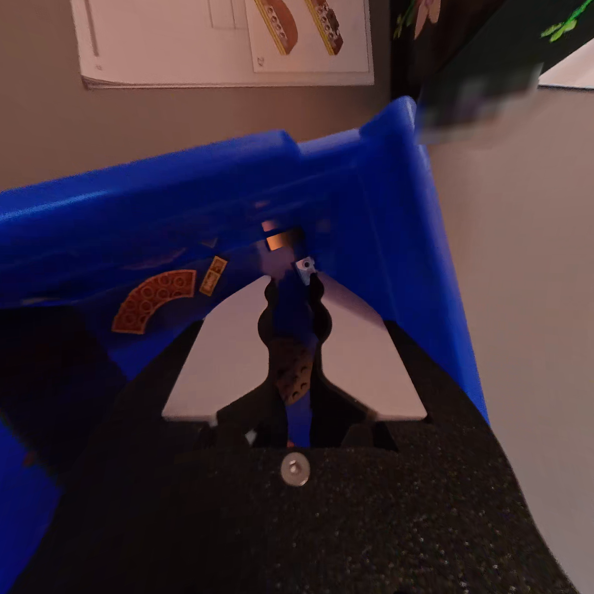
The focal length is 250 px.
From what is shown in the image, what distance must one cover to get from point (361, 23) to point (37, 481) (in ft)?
1.153

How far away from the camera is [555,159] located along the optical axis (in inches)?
7.76

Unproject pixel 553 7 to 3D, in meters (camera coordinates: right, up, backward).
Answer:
(0.100, 0.113, -0.097)

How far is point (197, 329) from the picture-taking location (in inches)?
3.51

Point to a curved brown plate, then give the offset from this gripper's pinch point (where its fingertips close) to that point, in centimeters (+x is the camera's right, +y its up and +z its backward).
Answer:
(154, 299), offset (-8.0, -1.1, 0.1)

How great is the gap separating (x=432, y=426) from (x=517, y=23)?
162mm

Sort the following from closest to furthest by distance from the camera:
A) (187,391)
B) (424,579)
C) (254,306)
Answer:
(424,579)
(187,391)
(254,306)

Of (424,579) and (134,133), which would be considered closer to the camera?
(424,579)

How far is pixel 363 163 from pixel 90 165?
161 millimetres

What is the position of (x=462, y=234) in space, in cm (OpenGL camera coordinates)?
(12.6, 4.8, -19.0)

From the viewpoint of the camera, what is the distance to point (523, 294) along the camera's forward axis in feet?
0.669

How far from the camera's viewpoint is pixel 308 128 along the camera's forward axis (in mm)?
165

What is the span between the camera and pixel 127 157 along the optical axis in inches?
5.89

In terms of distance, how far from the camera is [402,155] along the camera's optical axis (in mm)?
68

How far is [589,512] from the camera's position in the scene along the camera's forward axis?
0.237 meters

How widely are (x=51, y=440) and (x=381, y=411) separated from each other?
0.115 m

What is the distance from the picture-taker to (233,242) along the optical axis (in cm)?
14.3
